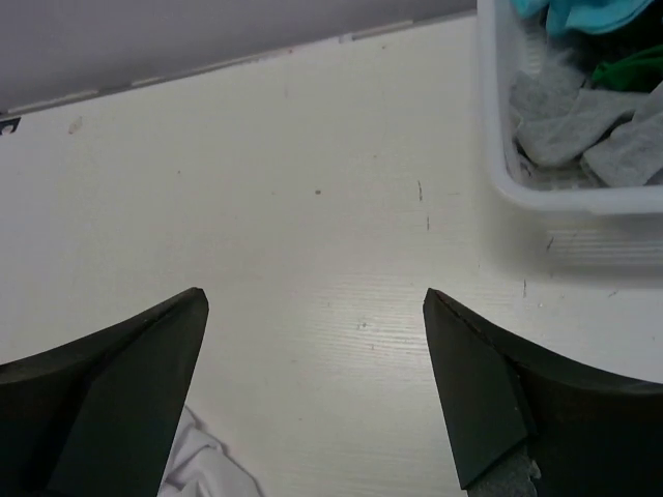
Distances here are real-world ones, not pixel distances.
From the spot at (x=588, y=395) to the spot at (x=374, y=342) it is 0.32 m.
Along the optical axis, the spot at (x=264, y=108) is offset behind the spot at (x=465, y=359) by 0.42 m.
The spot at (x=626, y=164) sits 0.28 m from the camera.
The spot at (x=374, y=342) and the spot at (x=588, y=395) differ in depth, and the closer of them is the spot at (x=588, y=395).
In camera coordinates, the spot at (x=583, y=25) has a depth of 0.33 m.
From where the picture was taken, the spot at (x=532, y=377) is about 0.07 m away.
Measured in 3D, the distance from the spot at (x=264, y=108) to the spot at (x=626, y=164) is 0.40 m.
